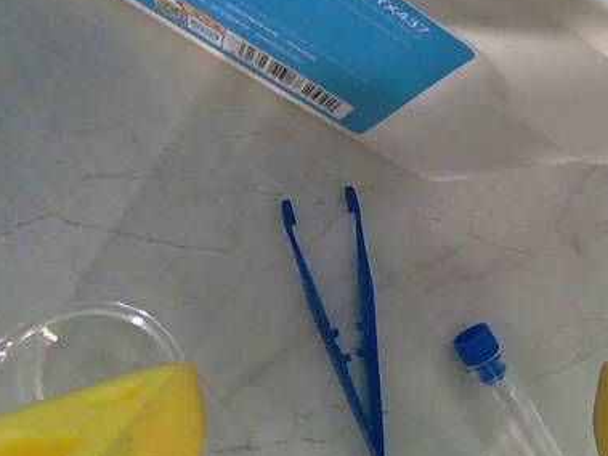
<question>To push the blue-capped tube near x=507, y=413 closer to the dark-blue tweezers near x=369, y=333, which way in the camera image should the gripper shove it, right or left?</question>
<answer>left</answer>
<question>In a horizontally flipped copy of this photo, is the dark-blue tweezers near x=369, y=333 to the left or right of the blue-capped tube near x=507, y=413?</question>
<answer>right</answer>
